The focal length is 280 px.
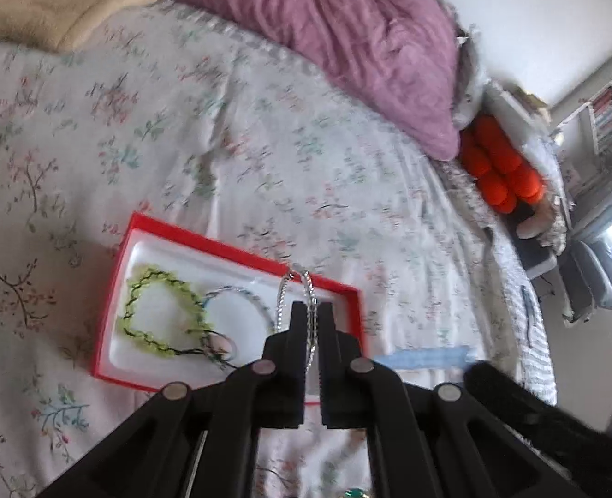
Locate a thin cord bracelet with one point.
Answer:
[239, 314]

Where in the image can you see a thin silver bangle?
(311, 315)

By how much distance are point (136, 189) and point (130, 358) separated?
0.438 feet

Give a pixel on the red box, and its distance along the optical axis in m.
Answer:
(230, 251), 0.172 m

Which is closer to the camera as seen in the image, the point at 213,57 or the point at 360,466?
the point at 360,466

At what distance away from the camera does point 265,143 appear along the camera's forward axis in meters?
0.286

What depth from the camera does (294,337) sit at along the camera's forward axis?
97mm

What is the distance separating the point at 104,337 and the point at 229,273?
0.296 ft

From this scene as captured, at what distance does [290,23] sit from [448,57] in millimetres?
511

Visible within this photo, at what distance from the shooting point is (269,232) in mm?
262

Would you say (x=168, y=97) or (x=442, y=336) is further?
(x=442, y=336)

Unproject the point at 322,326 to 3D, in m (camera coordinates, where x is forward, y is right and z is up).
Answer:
(0.105, 0.006, -0.029)

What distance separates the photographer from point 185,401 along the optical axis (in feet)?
0.214

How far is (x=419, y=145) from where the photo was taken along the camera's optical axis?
655mm

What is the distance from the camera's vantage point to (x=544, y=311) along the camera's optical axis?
1.577 m

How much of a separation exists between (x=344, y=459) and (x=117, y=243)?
25.4cm

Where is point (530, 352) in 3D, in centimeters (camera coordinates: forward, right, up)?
(48.7, 53.2, -25.3)

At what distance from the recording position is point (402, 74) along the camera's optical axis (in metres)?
0.528

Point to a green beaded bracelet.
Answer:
(160, 314)

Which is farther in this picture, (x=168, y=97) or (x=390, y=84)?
(x=390, y=84)

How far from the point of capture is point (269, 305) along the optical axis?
191 millimetres

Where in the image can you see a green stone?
(354, 497)
